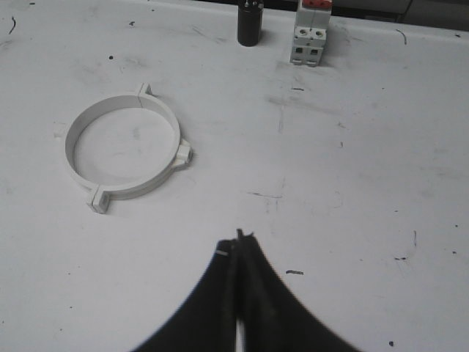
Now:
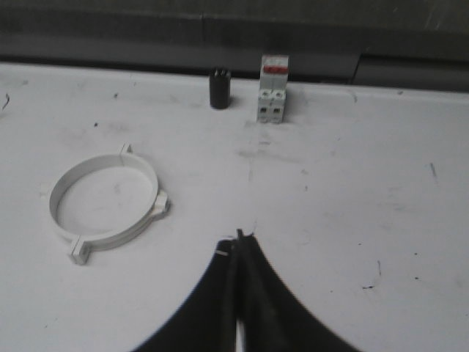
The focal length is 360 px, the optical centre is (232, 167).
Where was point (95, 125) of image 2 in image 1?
[110, 57]
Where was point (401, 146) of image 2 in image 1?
[452, 101]
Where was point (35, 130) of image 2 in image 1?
[46, 61]
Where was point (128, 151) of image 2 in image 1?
[147, 93]
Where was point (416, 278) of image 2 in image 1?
[454, 252]
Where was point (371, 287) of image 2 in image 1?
[404, 259]
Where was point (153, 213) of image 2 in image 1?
[175, 164]
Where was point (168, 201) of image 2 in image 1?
[191, 151]
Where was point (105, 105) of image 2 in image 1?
[121, 34]
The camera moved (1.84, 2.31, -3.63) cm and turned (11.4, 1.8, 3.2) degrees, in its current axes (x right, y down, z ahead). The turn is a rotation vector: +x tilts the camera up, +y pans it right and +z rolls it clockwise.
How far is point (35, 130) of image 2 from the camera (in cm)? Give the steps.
Match in image 1: (46, 61)
Lens distortion: small
Without the rotation = (46, 61) rotated by (-11.4, -1.8, -3.2) degrees = (35, 145)
Parallax in y = 145 − 130 = 15 px
Pixels from centre = 145 − 167 = -22 px
Depth = (focal length × move down − pixels from centre × move ahead) ÷ parallax = (360 × 2.31 − (-22) × (-3.63)) ÷ 15 = (831.6 − 79.86) ÷ 15 = 751.74 ÷ 15 = 50.1 cm
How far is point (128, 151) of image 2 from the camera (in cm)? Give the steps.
Match in image 1: (147, 93)
Lens distortion: small
Without the rotation = (147, 93) rotated by (-11.4, -1.8, -3.2) degrees = (135, 170)
Parallax in y = 170 − 151 = 19 px
Pixels from centre = 170 − 167 = 3 px
Depth = (focal length × move down − pixels from centre × move ahead) ÷ parallax = (360 × 2.31 − 3 × (-3.63)) ÷ 19 = (831.6 − (-10.89)) ÷ 19 = 842.49 ÷ 19 = 44.3 cm
